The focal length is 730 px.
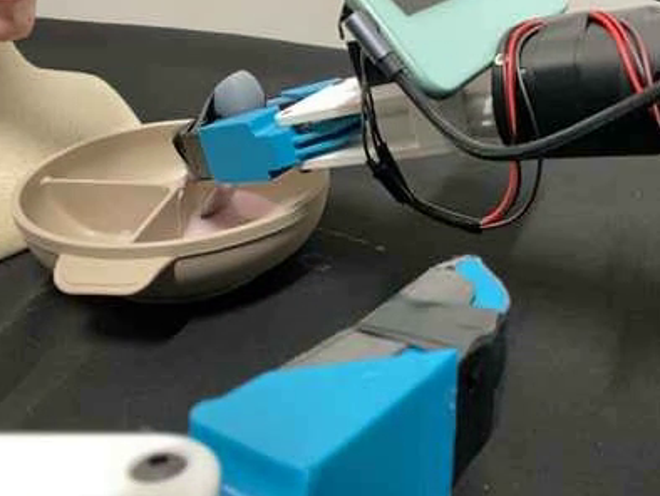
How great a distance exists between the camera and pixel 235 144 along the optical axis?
1.214 ft

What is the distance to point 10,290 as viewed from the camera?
17.22 inches

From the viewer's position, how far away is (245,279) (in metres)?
0.400

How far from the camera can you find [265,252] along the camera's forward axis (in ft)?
1.273

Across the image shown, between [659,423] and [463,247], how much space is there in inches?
6.03

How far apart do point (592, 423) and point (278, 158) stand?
18.8cm

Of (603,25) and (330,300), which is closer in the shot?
(603,25)

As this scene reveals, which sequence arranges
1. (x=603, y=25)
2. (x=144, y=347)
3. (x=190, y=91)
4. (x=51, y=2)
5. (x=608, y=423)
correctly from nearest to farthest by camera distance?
(x=603, y=25), (x=608, y=423), (x=144, y=347), (x=190, y=91), (x=51, y=2)

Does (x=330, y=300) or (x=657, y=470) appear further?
(x=330, y=300)

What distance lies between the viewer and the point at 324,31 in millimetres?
749

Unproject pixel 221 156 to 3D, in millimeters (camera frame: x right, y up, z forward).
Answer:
(-56, 48, 380)

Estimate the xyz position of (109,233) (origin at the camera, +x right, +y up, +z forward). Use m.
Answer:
(-0.136, 0.009, 0.465)

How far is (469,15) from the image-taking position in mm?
296

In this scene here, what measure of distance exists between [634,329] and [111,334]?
0.269 m

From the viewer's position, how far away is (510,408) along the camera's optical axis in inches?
13.04

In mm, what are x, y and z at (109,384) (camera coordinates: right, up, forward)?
(-105, -65, 365)

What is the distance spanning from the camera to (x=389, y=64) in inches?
10.93

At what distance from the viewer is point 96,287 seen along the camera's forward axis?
0.355 meters

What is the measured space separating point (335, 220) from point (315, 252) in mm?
37

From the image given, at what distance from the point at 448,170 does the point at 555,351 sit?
0.190 metres

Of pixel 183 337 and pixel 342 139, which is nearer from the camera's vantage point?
pixel 342 139

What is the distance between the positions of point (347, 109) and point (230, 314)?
13.6cm

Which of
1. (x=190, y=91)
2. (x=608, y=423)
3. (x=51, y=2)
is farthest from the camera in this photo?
(x=51, y=2)
